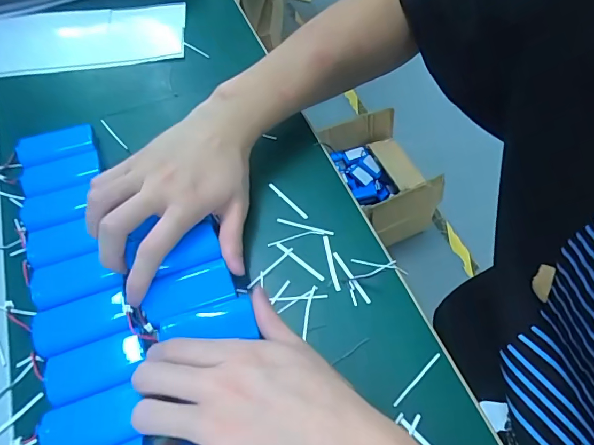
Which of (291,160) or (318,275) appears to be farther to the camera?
(291,160)

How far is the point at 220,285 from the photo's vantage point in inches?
12.69

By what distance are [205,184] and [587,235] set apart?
10.16 inches

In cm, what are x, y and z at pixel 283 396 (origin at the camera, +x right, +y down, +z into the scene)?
(-0.7, 9.9, 23.9)

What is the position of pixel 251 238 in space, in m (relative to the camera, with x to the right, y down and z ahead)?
(-0.039, 0.014, 0.359)

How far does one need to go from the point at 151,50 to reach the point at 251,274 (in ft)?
1.325

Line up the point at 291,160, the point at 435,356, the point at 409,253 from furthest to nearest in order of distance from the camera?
1. the point at 409,253
2. the point at 291,160
3. the point at 435,356

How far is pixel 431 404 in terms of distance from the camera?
290 millimetres

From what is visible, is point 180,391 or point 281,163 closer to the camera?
point 180,391

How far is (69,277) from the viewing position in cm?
33.4

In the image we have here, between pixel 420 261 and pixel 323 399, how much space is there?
36.49 inches

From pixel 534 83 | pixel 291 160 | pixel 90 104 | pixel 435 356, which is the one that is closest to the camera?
pixel 534 83

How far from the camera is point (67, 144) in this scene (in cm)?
40.3

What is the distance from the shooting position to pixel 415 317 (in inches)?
12.68

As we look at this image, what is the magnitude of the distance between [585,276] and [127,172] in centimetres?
32.4

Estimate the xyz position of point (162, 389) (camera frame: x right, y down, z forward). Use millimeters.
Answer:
(-79, 98, 246)

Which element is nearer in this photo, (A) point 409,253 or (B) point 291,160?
(B) point 291,160

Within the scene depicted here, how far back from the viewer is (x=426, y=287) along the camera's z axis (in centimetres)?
106.7

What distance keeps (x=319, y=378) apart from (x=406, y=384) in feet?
0.269

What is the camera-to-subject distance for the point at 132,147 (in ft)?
1.379

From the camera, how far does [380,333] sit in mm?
316

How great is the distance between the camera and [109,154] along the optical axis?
1.356 feet

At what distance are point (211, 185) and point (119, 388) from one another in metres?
0.158
